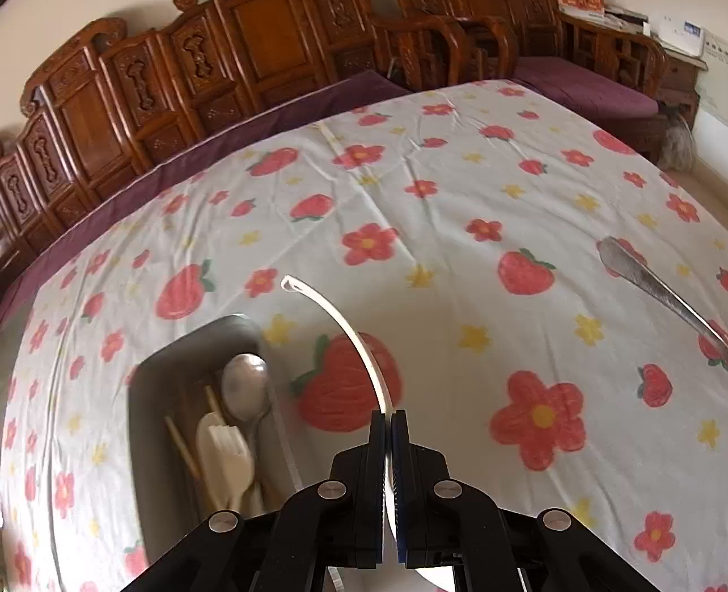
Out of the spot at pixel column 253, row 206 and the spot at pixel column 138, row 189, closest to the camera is the spot at pixel column 253, row 206.
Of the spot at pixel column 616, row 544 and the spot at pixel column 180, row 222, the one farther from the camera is the spot at pixel column 180, row 222.
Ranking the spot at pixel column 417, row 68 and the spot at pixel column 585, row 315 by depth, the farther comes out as the spot at pixel column 417, row 68.
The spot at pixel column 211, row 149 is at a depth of 35.9 inches.
